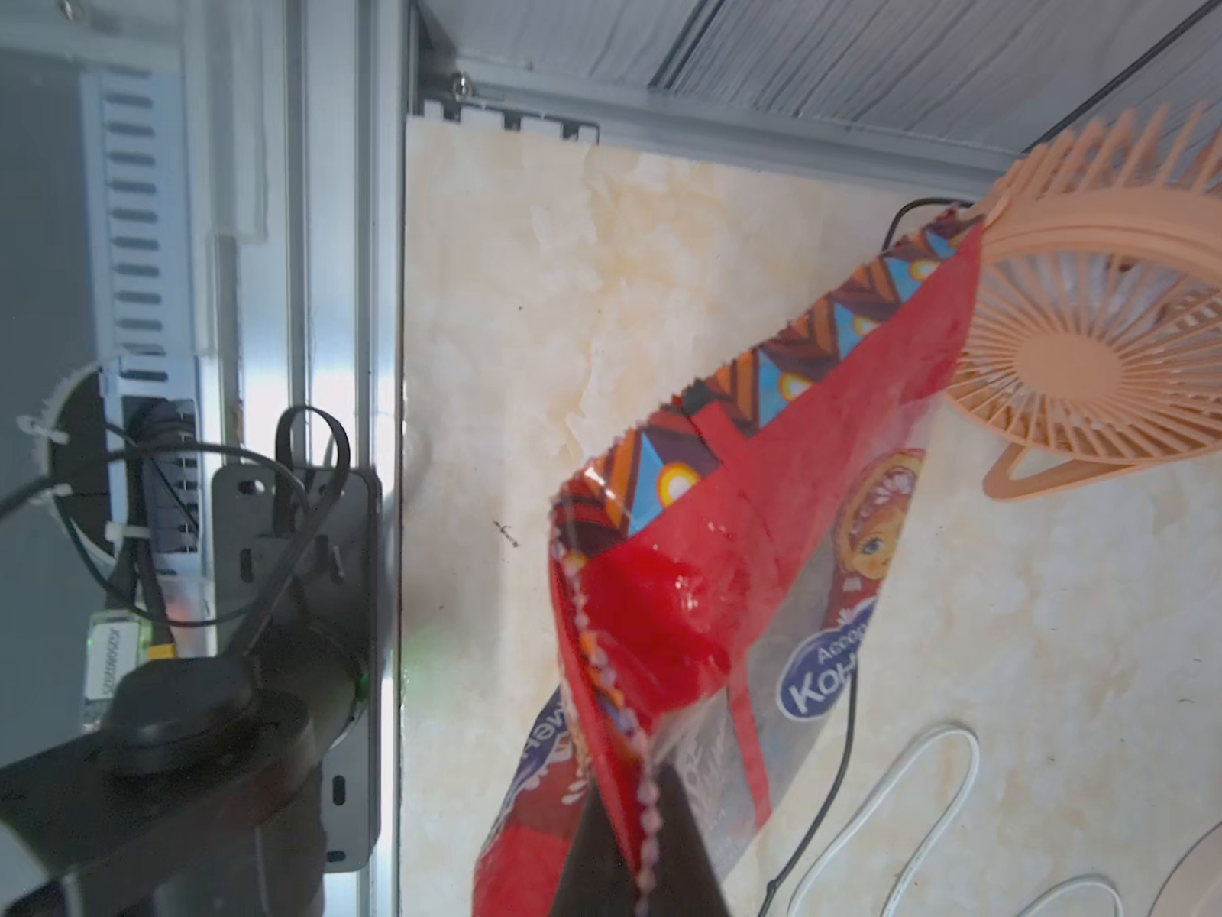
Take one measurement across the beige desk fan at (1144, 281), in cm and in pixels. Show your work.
Physical size ≈ 12.2 cm
Opposite edges: (1105, 124), (1188, 457)
Size in pixels = √((1188 - 1105)² + (457 - 124)²) = 343 px
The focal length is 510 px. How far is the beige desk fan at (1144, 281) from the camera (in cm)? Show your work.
Depth = focal length × physical size / size in pixels = 510 × 12.2 / 343 = 18.1 cm
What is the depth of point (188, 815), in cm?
12.9
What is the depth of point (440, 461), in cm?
26.0
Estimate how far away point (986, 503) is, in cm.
31.5
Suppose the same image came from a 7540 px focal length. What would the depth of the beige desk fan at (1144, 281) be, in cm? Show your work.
Depth = focal length × physical size / size in pixels = 7540 × 12.2 / 343 = 268.2 cm
